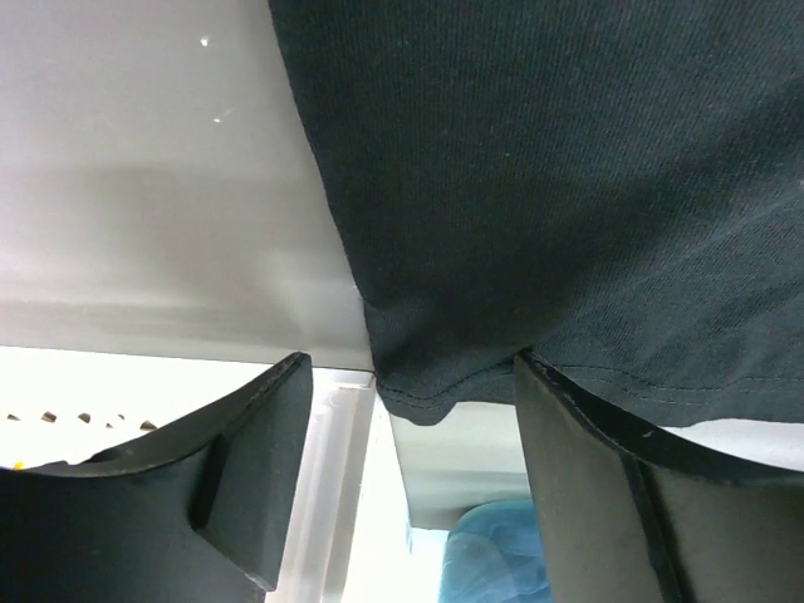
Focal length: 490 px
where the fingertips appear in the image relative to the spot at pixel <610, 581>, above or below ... above
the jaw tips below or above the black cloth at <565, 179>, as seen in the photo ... below
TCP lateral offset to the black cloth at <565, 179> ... right by 2.9 centimetres
